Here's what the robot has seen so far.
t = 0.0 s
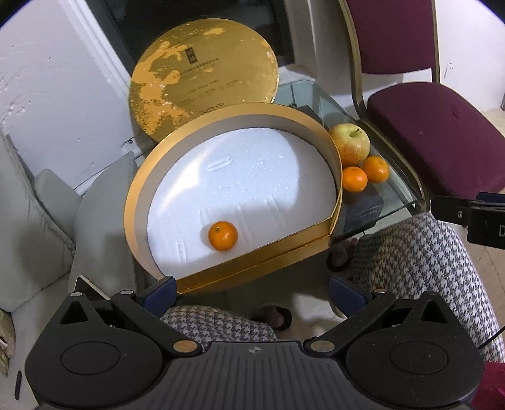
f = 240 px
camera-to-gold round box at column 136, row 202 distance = 39.6 centimeters.
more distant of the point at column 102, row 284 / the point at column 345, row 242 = The point at column 345, row 242.
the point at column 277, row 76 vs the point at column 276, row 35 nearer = The point at column 277, row 76.
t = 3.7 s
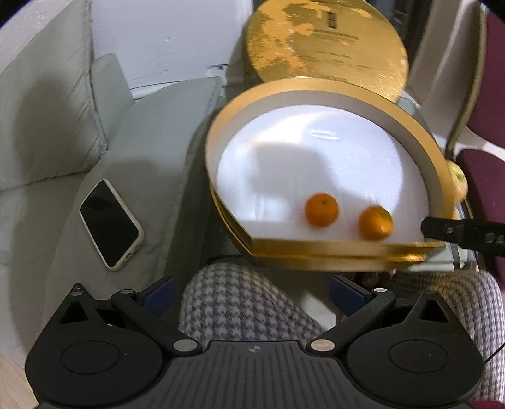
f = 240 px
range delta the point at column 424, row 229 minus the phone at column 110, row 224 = -14.7 centimeters.
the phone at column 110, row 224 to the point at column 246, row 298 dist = 24.1 centimeters.
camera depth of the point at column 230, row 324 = 20.7 centimeters.
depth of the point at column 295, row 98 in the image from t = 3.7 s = 39.7 centimeters.
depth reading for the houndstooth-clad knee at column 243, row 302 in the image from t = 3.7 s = 22.6 centimeters.
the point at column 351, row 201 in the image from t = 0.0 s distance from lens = 38.9 centimeters.
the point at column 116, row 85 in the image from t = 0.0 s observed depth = 43.5 centimeters.
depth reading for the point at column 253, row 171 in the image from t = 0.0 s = 41.6 centimeters.
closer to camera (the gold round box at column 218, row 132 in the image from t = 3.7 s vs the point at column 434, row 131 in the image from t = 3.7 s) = The gold round box at column 218, row 132 in the image from t = 3.7 s.
